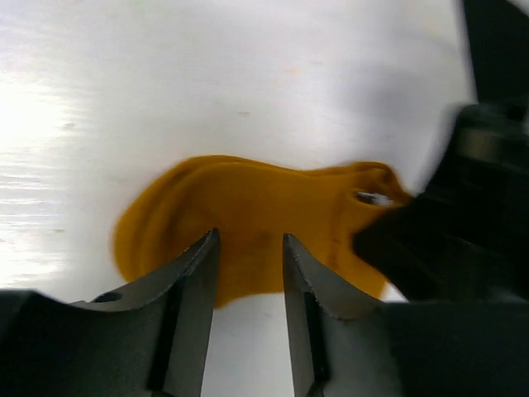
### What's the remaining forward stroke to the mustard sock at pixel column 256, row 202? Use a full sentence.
Projected onto the approach axis, the distance from the fingertips to the mustard sock comes to 1.5 inches.

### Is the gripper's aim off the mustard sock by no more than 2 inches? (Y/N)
Y.

